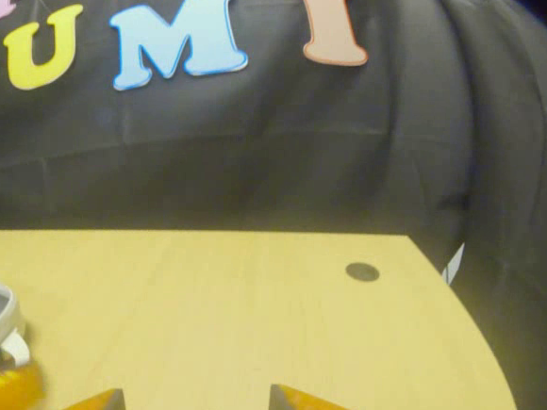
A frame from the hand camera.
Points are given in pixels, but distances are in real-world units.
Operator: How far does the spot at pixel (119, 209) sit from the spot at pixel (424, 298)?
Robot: approximately 0.700 m
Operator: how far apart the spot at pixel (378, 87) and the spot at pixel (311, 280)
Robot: approximately 0.513 m
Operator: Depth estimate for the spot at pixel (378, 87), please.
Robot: approximately 0.613 m
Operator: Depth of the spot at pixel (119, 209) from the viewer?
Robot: approximately 0.689 m
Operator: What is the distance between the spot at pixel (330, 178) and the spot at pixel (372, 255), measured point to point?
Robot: approximately 0.244 m
